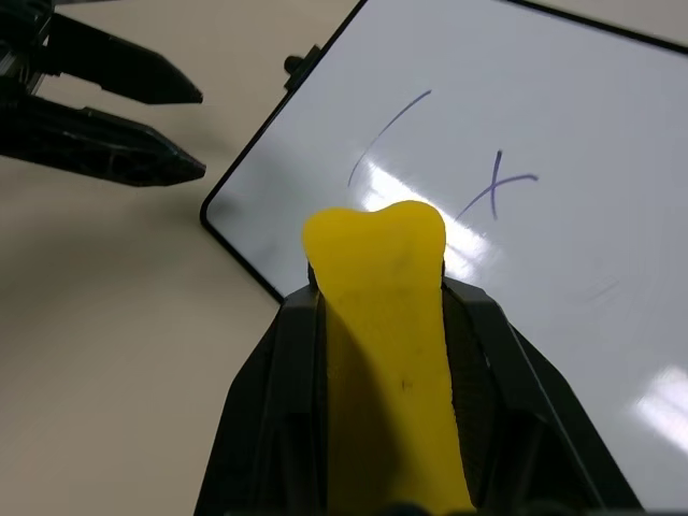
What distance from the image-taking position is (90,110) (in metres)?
0.161

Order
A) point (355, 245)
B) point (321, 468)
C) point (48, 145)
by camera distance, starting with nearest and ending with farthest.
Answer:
point (321, 468) < point (355, 245) < point (48, 145)

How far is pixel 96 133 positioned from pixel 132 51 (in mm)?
81

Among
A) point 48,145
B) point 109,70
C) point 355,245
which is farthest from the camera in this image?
point 109,70

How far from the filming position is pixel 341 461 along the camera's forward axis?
0.267 feet

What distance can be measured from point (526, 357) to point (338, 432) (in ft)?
0.126

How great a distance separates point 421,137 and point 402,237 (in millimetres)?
135

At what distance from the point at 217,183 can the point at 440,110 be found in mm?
140

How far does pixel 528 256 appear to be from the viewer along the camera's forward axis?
18.2 centimetres

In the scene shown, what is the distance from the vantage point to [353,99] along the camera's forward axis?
0.238 meters

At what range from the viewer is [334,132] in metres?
0.237

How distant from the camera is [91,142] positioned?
15.7 centimetres

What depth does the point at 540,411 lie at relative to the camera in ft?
0.200

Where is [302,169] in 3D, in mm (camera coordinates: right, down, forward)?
(-20, -50, 238)

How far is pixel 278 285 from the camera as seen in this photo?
22.4 centimetres

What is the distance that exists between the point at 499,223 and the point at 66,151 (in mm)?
179

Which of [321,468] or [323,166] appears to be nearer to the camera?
[321,468]

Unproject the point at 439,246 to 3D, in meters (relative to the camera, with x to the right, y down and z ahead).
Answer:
(0.022, -0.002, 0.095)

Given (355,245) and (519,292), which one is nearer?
(355,245)

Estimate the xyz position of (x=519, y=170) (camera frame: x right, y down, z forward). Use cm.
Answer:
(8.2, -4.0, 19.2)

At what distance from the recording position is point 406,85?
22.7 centimetres

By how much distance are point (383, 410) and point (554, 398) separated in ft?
0.104
